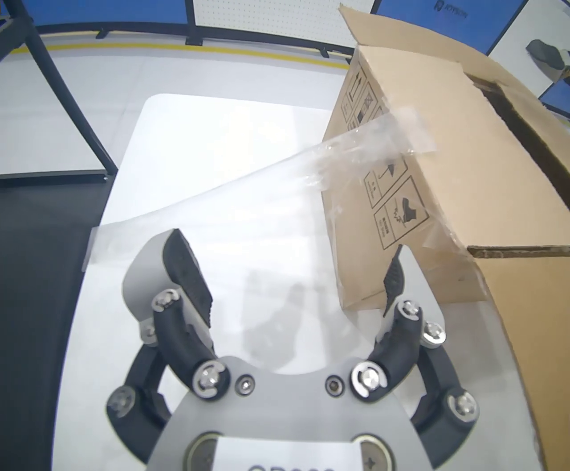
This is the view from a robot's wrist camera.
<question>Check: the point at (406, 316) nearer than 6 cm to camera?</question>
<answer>no</answer>
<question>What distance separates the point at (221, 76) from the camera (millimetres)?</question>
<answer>1545</answer>
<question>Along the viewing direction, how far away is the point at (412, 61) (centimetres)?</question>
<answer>20.1</answer>
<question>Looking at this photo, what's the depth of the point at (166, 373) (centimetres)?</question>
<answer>18.6</answer>
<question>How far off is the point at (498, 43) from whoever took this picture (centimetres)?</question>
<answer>192.0</answer>
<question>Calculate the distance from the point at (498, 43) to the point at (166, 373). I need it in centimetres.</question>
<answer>363.5</answer>
